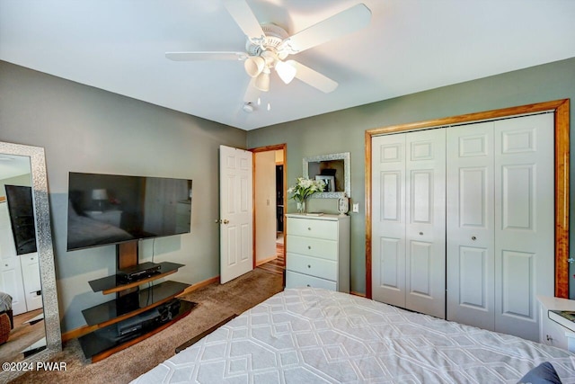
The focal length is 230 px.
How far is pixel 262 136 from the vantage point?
3859 mm

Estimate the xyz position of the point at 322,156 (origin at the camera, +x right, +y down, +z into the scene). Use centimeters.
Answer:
(48, -50, 321)

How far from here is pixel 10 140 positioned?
6.22 feet

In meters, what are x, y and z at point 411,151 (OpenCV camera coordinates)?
(1.40, -0.45, 2.58)

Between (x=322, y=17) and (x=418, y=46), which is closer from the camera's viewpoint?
(x=322, y=17)

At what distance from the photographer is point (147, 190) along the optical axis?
2498 mm

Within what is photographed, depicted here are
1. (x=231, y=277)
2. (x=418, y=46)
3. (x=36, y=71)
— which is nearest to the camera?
(x=418, y=46)

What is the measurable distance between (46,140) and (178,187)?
1.18 m

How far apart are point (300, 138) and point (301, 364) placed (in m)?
2.90

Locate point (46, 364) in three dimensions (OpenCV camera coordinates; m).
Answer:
(-1.94, 1.39, 1.85)

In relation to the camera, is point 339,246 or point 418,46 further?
point 339,246

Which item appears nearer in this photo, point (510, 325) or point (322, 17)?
point (322, 17)

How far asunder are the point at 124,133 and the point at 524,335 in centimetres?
442

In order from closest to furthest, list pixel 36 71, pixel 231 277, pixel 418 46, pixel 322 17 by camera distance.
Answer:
pixel 322 17 < pixel 418 46 < pixel 36 71 < pixel 231 277

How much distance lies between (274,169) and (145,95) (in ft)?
8.76

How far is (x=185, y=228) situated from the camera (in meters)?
2.88

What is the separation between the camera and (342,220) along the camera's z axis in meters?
2.80

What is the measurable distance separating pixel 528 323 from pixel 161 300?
346 centimetres

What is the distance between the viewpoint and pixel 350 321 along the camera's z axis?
1.33m

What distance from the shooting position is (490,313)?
2180mm

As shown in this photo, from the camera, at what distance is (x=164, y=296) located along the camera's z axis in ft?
8.10

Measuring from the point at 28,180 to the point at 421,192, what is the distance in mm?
3702

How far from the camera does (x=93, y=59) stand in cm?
185
